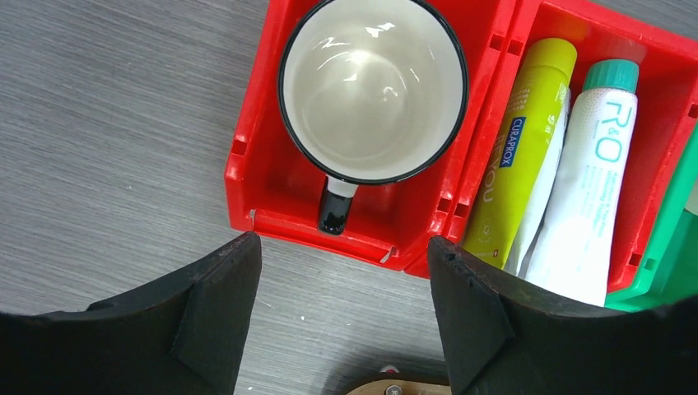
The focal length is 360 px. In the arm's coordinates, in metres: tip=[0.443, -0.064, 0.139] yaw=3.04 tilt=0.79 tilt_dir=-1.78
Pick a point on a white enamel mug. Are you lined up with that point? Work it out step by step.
White enamel mug: at (374, 86)
Where the gripper would land if lowered vertically: (336, 227)
Gap right in the picture ≈ 0.016 m
Gap up in the picture ≈ 0.068 m
Picture right, in the arm's axes = (cos(yaw), sin(yaw)) = (cos(3.04), sin(3.04)) = (-0.995, 0.101)
Picture up, in the arm's axes = (-sin(yaw), cos(yaw)) = (-0.101, -0.995)
Move = gap right · picture right + gap up · picture up = 0.016 · (-0.995, 0.101) + 0.068 · (-0.101, -0.995) = (-0.023, -0.066) m
New position = tip + move = (0.443, -0.064) + (-0.023, -0.066) = (0.420, -0.130) m
Distance to move = √((-0.023)² + (-0.066)²) = 0.070 m
Lined up (within 0.02 m)? 0.070 ≥ 0.02, so no
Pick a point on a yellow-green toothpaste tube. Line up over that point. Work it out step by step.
Yellow-green toothpaste tube: at (518, 156)
Where the gripper would land if lowered vertically: (336, 227)
Gap right in the picture ≈ 0.097 m
Gap up in the picture ≈ 0.038 m
Picture right, in the arm's axes = (cos(yaw), sin(yaw)) = (cos(3.04), sin(3.04)) = (-0.995, 0.101)
Picture up, in the arm's axes = (-sin(yaw), cos(yaw)) = (-0.101, -0.995)
Move = gap right · picture right + gap up · picture up = 0.097 · (-0.995, 0.101) + 0.038 · (-0.101, -0.995) = (-0.100, -0.028) m
New position = tip + move = (0.443, -0.064) + (-0.100, -0.028) = (0.343, -0.092) m
Distance to move = √((-0.100)² + (-0.028)²) = 0.104 m
Lined up already (within 0.02 m)? 0.104 ≥ 0.02, so no
